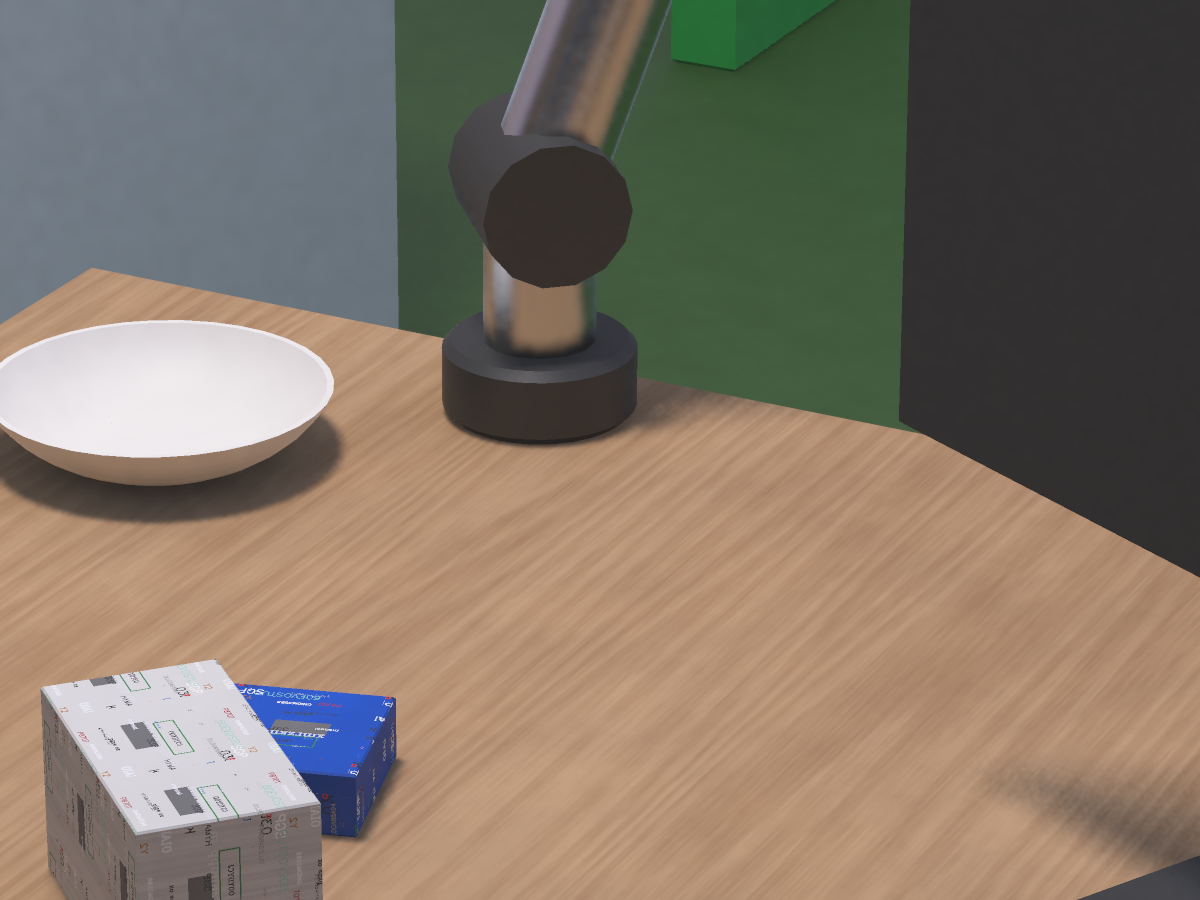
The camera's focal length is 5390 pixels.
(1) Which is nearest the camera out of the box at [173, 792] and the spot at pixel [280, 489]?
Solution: the box at [173, 792]
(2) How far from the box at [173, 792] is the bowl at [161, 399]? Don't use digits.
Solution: fifty-two centimetres
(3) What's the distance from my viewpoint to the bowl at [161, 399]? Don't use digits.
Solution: two hundred forty-one centimetres
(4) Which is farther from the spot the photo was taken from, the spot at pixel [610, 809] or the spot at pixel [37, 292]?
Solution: the spot at pixel [37, 292]
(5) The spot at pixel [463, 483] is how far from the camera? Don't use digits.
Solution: two hundred thirty-four centimetres
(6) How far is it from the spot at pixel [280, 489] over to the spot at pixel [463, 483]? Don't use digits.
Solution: eight centimetres
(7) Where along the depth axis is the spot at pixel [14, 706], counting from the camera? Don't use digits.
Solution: two hundred fourteen centimetres
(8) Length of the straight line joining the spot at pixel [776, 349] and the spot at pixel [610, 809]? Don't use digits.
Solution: two hundred eighteen centimetres
